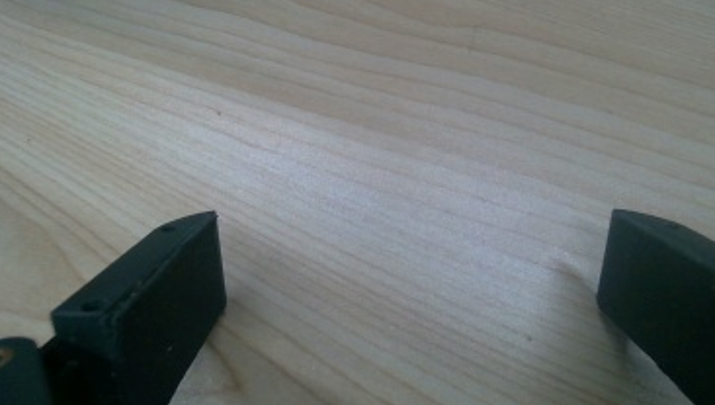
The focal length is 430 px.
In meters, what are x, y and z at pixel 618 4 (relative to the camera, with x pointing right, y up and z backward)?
(0.095, 0.072, -0.150)

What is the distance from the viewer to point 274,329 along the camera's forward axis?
0.10m

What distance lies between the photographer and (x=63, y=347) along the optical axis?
56 mm

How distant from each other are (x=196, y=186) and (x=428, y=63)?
0.08 m

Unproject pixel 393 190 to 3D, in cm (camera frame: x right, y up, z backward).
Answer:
(1.0, 0.3, -12.0)

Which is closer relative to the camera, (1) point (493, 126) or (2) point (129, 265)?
(2) point (129, 265)

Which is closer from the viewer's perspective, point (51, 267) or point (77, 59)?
point (51, 267)

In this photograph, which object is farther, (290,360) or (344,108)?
(344,108)

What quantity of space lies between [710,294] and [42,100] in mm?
183

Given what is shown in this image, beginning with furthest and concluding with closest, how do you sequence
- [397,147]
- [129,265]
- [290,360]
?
[397,147], [290,360], [129,265]

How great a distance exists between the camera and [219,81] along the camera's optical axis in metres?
0.14

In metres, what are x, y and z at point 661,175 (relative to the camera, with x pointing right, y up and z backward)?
(0.087, 0.008, -0.119)

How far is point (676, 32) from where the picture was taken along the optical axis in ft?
0.47

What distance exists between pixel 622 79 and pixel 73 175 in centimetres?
17.3

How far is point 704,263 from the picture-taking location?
0.06 meters

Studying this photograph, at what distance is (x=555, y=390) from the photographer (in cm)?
9.5

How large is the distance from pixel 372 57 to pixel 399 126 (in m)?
0.03

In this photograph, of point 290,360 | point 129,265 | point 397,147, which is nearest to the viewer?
point 129,265

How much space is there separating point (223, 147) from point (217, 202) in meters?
0.02

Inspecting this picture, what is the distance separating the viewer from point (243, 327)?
0.10 m

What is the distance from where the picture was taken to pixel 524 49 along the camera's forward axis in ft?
0.47

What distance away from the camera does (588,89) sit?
13.4cm

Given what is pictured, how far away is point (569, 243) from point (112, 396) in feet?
0.34
